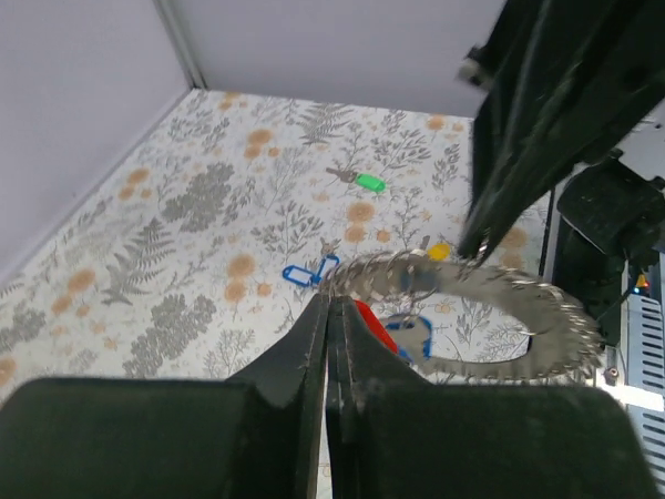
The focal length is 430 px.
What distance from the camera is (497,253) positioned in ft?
1.764

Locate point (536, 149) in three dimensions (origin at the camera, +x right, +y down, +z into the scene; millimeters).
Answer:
(72, -35, 151)

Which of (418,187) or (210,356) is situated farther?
(418,187)

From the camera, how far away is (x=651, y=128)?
38.6 cm

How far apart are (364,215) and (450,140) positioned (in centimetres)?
20.2

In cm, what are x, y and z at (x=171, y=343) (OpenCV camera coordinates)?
(-19.7, 11.5, 52.8)

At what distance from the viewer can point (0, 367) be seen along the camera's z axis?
1.785 ft

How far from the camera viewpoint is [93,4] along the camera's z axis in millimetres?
700

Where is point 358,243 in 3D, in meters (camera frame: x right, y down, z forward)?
(0.035, -0.008, 0.579)

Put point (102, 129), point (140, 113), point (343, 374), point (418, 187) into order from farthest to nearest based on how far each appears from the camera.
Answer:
1. point (140, 113)
2. point (102, 129)
3. point (418, 187)
4. point (343, 374)

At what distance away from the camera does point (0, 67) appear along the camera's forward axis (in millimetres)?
599

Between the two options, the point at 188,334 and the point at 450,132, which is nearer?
the point at 188,334

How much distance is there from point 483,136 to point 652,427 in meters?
0.369

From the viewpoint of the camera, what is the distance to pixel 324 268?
0.561 metres

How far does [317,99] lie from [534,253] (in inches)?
20.79

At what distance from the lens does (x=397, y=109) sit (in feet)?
2.634

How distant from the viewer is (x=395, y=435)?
0.102 ft

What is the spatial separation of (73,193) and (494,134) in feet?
2.497

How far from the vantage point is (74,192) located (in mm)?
740

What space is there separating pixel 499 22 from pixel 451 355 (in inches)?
13.99

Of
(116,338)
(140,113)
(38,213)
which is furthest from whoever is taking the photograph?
(140,113)

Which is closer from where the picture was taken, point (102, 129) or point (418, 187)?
point (418, 187)

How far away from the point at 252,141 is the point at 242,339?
0.384m
